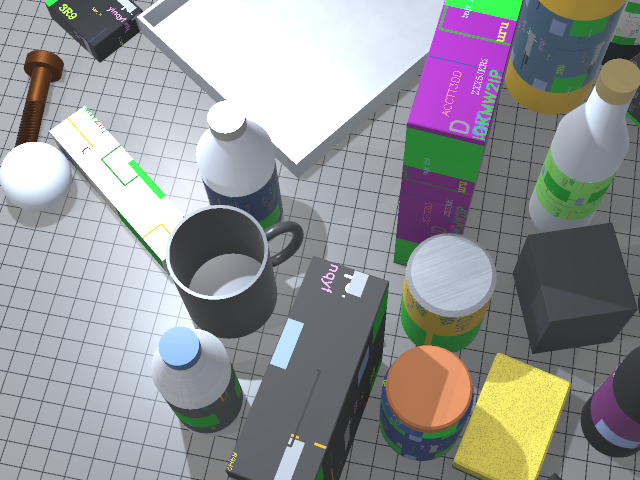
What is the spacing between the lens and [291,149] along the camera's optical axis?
960 mm

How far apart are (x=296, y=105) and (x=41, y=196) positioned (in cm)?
26.7

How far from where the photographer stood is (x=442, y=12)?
70.9 cm

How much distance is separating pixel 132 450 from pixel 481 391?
0.310 metres

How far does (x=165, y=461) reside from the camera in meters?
0.843

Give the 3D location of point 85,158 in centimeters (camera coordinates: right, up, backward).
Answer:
(-22.5, 7.8, -92.4)

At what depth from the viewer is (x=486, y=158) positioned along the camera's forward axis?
95.2 centimetres

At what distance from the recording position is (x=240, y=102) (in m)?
0.983

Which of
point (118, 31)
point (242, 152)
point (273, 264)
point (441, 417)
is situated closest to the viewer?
point (441, 417)

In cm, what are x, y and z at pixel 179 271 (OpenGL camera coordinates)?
(-12.5, -2.8, -85.5)

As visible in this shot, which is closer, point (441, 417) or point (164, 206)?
point (441, 417)

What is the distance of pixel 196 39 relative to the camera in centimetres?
101.6

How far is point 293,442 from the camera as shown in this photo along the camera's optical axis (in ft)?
2.111

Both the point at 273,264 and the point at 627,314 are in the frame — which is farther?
the point at 273,264

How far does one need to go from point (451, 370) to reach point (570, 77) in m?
0.330

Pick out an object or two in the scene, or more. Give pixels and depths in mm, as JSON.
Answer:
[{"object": "sponge", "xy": [511, 422], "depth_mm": 820}, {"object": "mug", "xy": [226, 265], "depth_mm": 911}]

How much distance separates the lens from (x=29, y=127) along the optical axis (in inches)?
37.45

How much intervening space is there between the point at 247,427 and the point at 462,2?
345 millimetres
